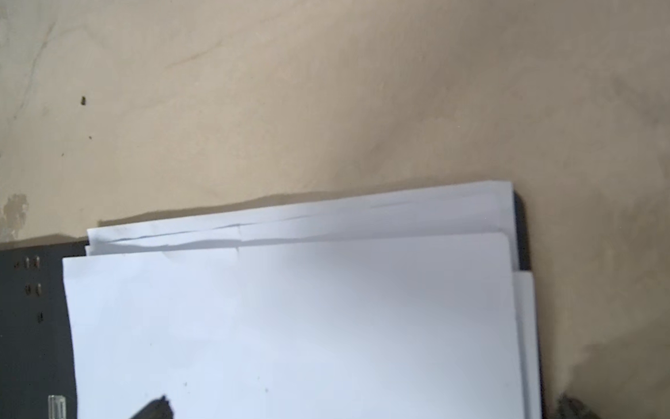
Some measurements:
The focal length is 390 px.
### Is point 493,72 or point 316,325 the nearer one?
point 493,72

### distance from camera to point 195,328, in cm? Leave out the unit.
16.8

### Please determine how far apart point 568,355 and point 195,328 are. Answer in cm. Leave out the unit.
13.9

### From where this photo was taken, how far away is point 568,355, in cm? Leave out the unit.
9.4

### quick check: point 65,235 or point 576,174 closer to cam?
point 576,174

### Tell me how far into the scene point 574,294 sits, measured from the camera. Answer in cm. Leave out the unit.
9.3

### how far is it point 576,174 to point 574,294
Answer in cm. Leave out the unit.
2.8

